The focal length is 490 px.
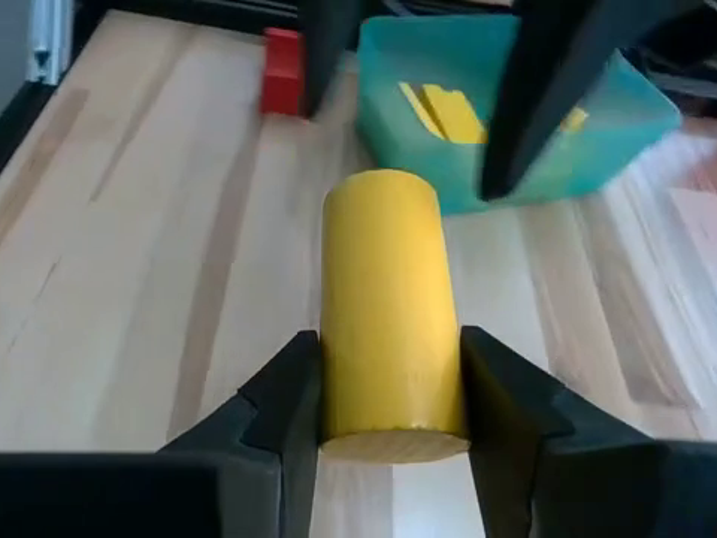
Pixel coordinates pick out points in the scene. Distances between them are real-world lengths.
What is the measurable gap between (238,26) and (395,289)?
0.383 metres

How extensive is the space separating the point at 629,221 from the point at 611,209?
0.014 metres

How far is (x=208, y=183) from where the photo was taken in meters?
0.294

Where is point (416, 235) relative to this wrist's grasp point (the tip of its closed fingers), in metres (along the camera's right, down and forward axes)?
(0.009, -0.026, -0.004)

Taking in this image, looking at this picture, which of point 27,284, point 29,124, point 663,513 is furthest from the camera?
point 29,124

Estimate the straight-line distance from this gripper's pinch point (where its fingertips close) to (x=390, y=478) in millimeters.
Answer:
129

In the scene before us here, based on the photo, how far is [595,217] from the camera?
0.352 m

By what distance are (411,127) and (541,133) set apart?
0.170m

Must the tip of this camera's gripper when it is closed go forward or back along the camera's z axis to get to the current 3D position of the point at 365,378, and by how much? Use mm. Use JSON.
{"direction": "back", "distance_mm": 21}

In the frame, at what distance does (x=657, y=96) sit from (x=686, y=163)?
120mm

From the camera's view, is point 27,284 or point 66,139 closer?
point 27,284

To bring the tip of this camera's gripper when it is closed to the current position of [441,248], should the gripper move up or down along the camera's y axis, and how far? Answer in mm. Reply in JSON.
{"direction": "up", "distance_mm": 23}

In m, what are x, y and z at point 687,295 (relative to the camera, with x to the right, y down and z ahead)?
(0.211, 0.017, 0.325)

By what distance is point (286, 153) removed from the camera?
1.068 ft

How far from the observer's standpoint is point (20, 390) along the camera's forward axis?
0.201 meters

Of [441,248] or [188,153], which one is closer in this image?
[441,248]

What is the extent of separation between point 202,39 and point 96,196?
18.5cm

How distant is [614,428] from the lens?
6.7 cm

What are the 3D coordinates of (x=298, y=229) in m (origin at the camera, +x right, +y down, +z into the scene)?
(-0.037, -0.024, 0.289)

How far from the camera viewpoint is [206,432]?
2.45 inches

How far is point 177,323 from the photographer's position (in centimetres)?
23.6

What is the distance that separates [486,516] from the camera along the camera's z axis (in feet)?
0.271

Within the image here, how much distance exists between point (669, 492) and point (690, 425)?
0.274 meters

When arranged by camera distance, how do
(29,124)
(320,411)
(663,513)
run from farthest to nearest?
(29,124) > (320,411) > (663,513)

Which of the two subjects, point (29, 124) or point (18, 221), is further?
point (29, 124)

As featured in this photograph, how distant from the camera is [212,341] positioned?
23.5 cm

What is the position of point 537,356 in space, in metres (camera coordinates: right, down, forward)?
(0.096, 0.048, 0.271)
